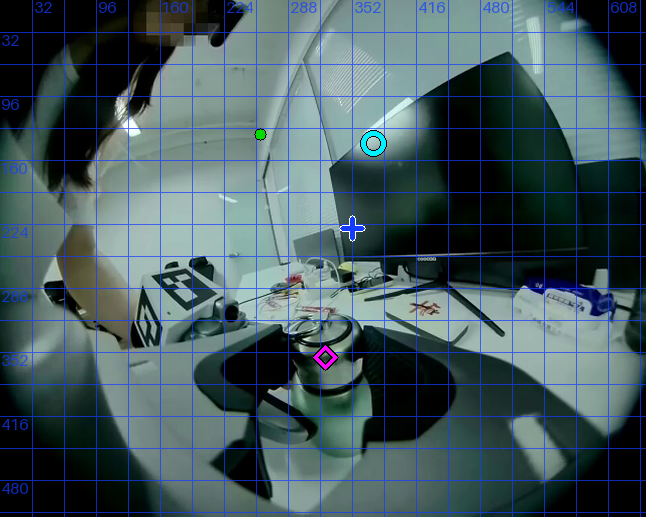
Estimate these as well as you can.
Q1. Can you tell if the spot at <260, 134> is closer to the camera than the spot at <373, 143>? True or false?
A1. false

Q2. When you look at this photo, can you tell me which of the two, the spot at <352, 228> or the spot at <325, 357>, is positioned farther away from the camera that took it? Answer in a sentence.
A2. The more distant is the spot at <352, 228>.

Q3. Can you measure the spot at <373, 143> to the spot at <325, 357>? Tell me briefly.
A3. Somewhere around 469mm.

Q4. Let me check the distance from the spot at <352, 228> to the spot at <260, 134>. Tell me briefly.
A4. Around 2696mm.

